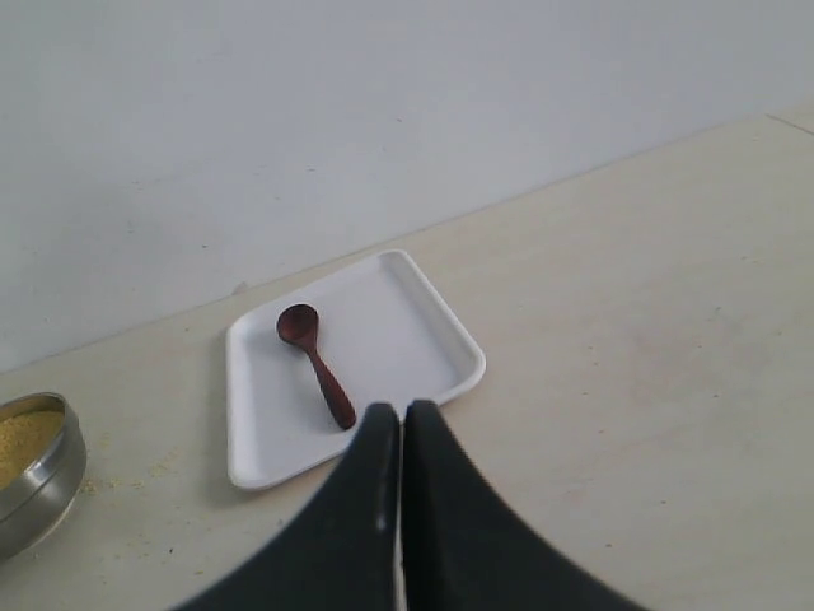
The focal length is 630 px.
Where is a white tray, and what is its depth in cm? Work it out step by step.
Pixel: (394, 344)
Edges: (229, 414), (448, 308)
Apparent size = sqrt((448 - 229)^2 + (414 - 308)^2) = 243 px
Actual size: about 19.4 cm
Distance = focal length * actual size / apparent size = 630 * 19.4 / 243 = 50.3 cm
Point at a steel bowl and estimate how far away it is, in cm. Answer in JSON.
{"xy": [34, 502], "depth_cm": 43.2}
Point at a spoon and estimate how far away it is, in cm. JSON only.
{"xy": [298, 323], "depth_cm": 57.2}
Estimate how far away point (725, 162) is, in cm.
59.5
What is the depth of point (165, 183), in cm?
64.4
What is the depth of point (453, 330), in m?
0.495
